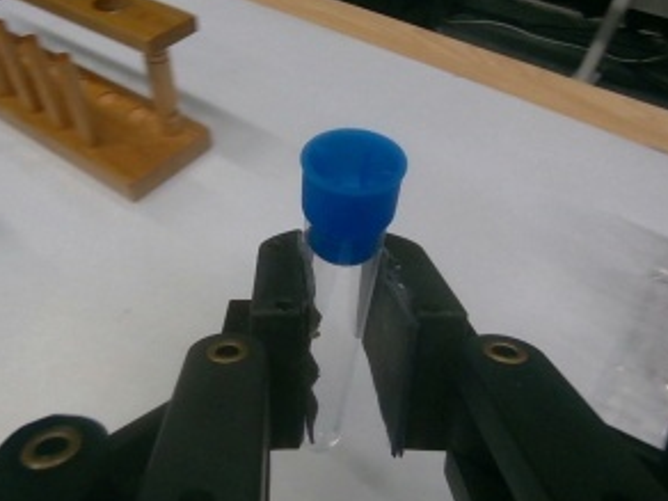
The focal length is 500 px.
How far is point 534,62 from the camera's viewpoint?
169.2 cm

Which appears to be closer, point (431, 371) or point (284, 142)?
point (431, 371)

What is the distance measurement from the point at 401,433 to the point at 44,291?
215 millimetres

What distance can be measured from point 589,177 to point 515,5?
6.360ft

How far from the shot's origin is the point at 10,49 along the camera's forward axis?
0.906ft

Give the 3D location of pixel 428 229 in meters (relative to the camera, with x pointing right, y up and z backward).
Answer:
(0.052, 0.011, -0.284)

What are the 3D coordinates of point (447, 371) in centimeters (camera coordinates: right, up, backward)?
(1.7, -1.8, -7.8)

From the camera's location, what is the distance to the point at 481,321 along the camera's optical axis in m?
0.246

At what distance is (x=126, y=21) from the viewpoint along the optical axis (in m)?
0.245

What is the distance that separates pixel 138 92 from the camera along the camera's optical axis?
324 millimetres

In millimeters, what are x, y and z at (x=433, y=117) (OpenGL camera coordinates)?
(69, 93, -358)

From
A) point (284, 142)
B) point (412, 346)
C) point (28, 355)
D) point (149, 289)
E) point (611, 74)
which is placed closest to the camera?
point (412, 346)

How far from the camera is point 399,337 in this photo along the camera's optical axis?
0.080m

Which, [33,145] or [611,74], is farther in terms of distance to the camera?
[611,74]

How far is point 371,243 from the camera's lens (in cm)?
7.5

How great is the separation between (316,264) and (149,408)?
15.7 centimetres

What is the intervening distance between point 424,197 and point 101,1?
21.3 cm

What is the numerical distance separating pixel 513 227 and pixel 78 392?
0.239m

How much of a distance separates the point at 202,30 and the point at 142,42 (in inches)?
8.07

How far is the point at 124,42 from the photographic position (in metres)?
0.244

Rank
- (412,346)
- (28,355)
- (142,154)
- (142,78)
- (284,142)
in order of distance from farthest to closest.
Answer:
(142,78) → (284,142) → (142,154) → (28,355) → (412,346)

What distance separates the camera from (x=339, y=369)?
0.304 feet
